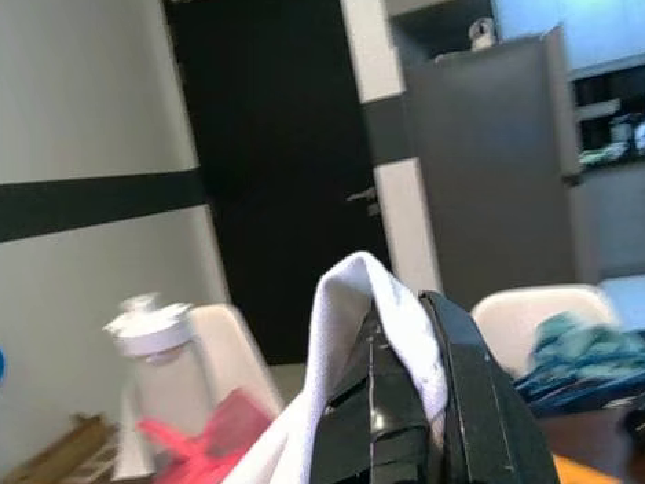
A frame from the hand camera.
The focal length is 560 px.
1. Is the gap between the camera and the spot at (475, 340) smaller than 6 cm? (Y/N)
N.
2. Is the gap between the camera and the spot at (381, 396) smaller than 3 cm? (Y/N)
N.
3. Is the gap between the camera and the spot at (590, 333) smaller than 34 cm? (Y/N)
N.
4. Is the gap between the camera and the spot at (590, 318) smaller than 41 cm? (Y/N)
N.
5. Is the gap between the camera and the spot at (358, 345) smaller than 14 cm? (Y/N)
Y.
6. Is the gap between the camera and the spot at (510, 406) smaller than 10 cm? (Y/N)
Y.
